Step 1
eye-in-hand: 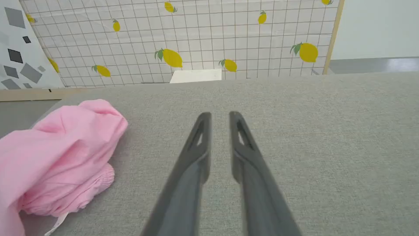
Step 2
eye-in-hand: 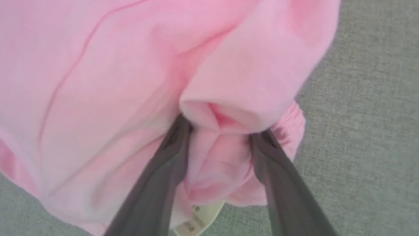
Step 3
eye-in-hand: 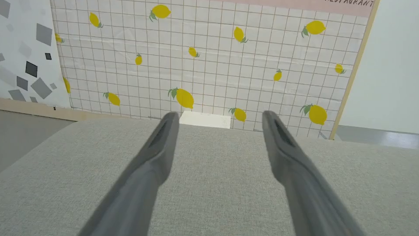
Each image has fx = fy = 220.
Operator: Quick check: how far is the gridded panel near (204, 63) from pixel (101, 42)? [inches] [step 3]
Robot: 17.3
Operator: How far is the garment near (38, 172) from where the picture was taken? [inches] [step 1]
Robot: 7.5
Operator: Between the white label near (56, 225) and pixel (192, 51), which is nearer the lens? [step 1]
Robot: white label near (56, 225)
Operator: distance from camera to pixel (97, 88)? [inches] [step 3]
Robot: 38.4
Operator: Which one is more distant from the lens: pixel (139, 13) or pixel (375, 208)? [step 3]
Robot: pixel (139, 13)
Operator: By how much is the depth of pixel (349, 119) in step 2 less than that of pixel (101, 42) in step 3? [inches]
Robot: 29.9
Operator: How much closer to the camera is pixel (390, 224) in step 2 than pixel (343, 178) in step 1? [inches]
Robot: 5.3
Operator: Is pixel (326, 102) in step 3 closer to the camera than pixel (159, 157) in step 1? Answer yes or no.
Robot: no
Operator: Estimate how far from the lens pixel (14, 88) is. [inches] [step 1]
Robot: 42.0
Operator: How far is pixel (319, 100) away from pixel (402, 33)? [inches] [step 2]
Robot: 2.3
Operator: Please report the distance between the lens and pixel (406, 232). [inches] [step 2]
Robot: 4.1
